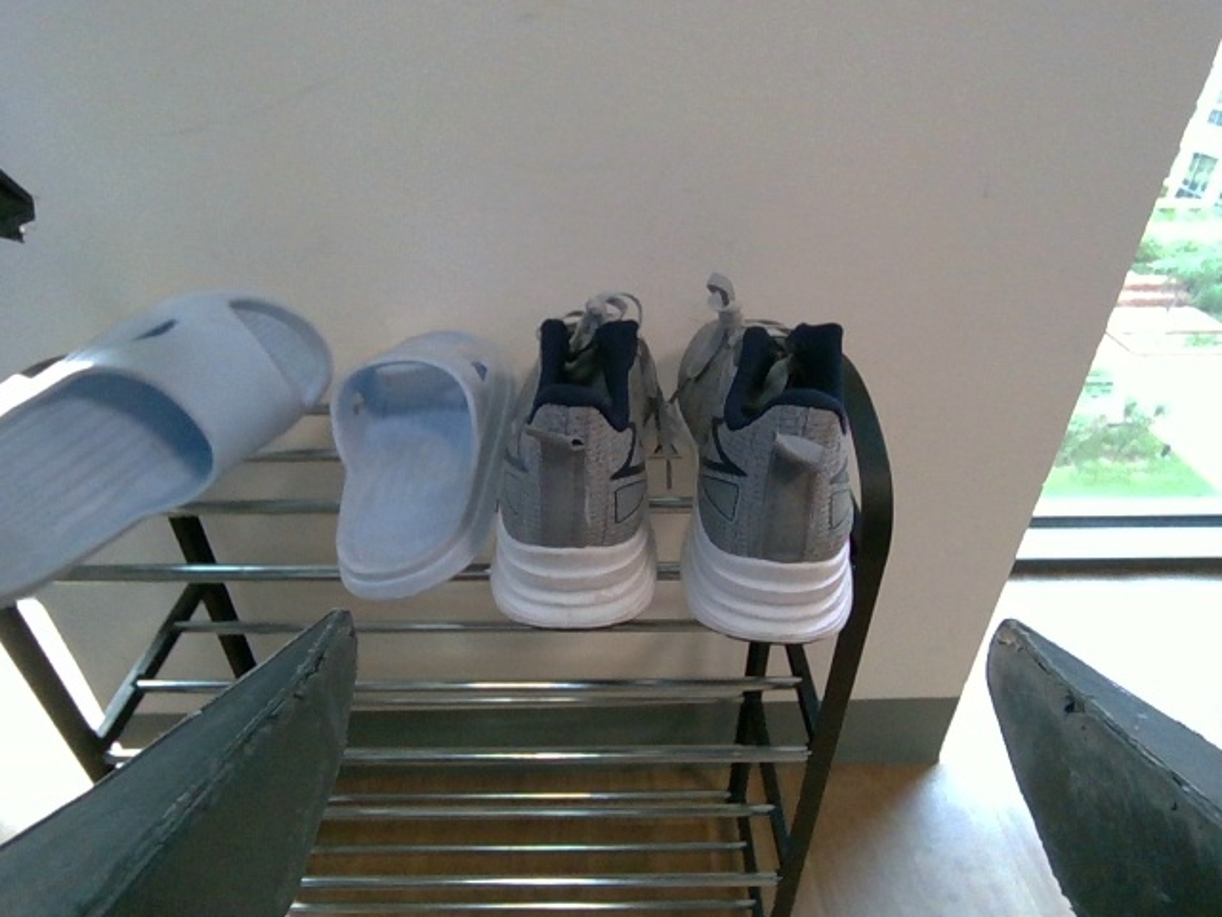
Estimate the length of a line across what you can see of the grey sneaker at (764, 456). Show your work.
True size ≈ 14.4 cm
Opposite edges: (760, 324), (770, 641)
Size in the image = √((770 - 760)² + (641 - 324)²) = 317 px
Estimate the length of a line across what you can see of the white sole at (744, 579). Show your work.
True size ≈ 7.9 cm
Opposite edges: (683, 565), (850, 604)
Size in the image = √((850 - 683)² + (604 - 565)²) = 171 px
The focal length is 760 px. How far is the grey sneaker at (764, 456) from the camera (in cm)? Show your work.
Distance from the camera = focal length × true size / size in the image = 760 × 14.4 / 317 = 34.5 cm
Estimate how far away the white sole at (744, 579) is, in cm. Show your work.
Distance from the camera = focal length × true size / size in the image = 760 × 7.9 / 171 = 35.1 cm
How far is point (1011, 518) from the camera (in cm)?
63.9
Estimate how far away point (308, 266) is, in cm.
52.0
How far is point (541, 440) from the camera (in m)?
0.33
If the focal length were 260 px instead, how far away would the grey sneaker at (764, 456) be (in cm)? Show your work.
Distance from the camera = focal length × true size / size in the image = 260 × 14.4 / 317 = 11.8 cm
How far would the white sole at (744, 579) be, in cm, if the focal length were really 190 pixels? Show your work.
Distance from the camera = focal length × true size / size in the image = 190 × 7.9 / 171 = 8.8 cm
